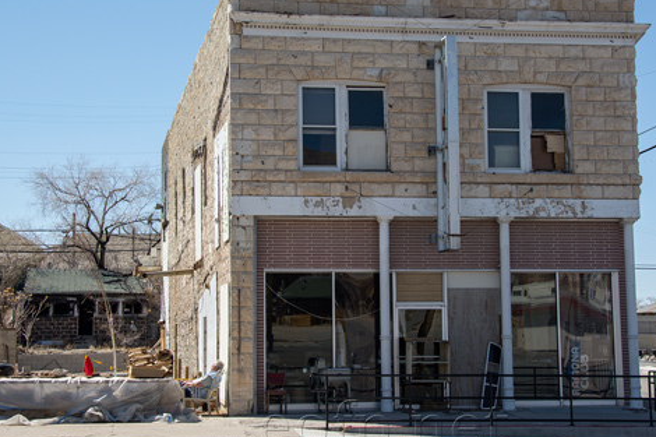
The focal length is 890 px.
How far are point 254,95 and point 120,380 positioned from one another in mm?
5958

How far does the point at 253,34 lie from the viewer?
1744 cm

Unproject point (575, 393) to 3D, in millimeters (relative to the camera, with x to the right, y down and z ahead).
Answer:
(5015, 3531, 17932)

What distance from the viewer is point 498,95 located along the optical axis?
18.2 meters

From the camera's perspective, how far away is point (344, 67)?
1762cm

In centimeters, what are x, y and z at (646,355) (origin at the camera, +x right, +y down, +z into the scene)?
(2291, 983, 6347)

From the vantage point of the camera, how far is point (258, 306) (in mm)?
17249

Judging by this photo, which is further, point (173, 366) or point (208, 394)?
point (173, 366)

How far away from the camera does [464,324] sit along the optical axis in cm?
1781

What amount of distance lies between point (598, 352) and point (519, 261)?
8.13 ft

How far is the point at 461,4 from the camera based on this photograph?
18.2 m

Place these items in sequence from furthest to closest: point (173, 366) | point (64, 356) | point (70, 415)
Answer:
1. point (64, 356)
2. point (173, 366)
3. point (70, 415)

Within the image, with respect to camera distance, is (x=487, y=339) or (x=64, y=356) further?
(x=64, y=356)

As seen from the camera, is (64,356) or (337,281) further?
(64,356)

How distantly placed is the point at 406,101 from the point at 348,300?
4.16 meters

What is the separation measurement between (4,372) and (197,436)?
10.5 meters

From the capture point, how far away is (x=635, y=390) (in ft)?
58.8

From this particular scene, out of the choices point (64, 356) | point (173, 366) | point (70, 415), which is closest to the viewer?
point (70, 415)

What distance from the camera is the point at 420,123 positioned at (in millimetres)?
17737

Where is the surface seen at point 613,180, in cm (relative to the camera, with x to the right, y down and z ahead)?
(588, -78, 1814)

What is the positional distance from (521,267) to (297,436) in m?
6.25

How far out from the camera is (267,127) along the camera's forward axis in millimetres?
17385

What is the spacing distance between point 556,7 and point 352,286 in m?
7.24
